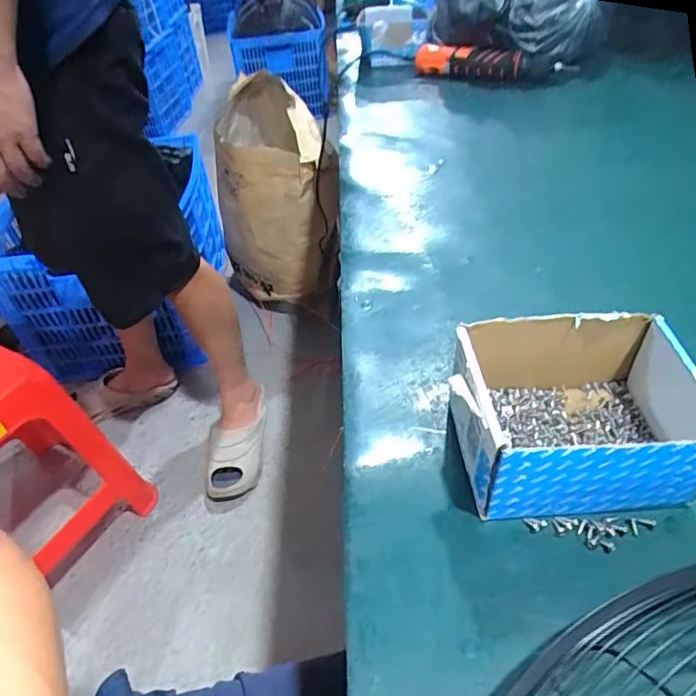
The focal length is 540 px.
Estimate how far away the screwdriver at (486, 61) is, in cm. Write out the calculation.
Edge pixels: (413, 58), (578, 72)
True span across the view ≈ 25.4 cm
Apparent span = √((578 - 413)² + (72 - 58)²) = 166 px
Distance from the camera = focal length × true span / apparent span = 540 × 25.4 / 166 = 82.6 cm
